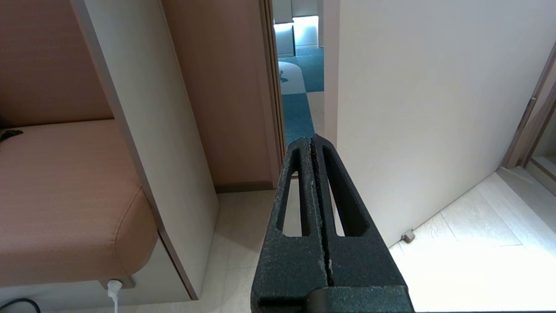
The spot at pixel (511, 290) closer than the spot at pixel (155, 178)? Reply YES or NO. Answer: NO
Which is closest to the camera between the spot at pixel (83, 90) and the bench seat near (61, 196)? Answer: the bench seat near (61, 196)
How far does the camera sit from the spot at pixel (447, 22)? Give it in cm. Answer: 60.9 cm
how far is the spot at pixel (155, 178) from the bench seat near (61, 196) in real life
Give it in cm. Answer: 21.5 cm
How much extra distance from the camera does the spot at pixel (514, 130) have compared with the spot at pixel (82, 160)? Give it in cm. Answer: 30.1 cm
